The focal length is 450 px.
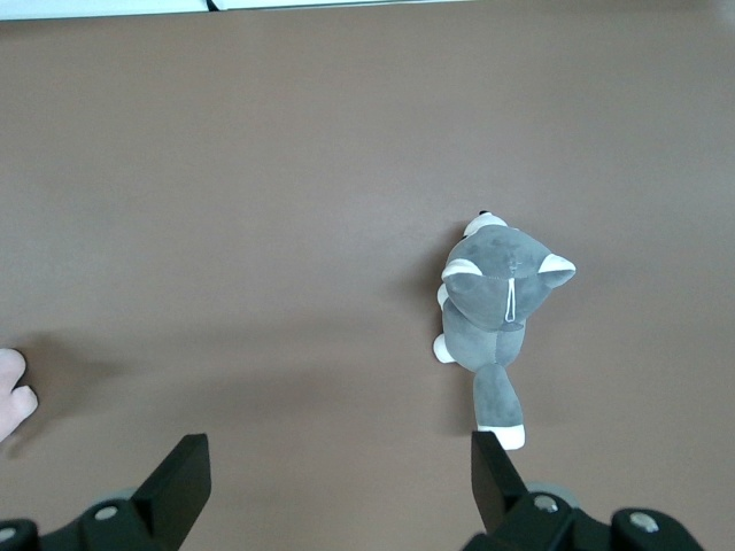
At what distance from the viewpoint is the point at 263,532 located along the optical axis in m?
0.611

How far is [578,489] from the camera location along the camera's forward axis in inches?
24.44

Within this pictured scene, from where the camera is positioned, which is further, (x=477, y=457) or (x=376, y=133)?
(x=376, y=133)

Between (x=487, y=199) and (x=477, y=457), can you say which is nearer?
(x=477, y=457)

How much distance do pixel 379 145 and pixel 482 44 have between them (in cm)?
19.7

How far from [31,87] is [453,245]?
0.599m

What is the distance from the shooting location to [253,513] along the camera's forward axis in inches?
24.00

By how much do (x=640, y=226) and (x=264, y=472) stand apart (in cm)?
62.1

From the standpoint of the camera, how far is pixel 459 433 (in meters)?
0.615

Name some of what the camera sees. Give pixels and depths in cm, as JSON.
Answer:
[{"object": "grey dog", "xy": [496, 310], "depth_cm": 47.1}]

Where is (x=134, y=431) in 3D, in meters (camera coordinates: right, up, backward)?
(-0.321, -0.210, -0.602)

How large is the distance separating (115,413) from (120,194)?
297mm

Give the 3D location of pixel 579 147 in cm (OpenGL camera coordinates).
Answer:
(28.7, 17.8, -60.6)

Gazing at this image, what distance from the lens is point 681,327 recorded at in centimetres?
61.8

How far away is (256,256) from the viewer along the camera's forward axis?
598 millimetres

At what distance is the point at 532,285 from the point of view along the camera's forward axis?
0.460 metres

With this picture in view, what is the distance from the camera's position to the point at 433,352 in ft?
2.001
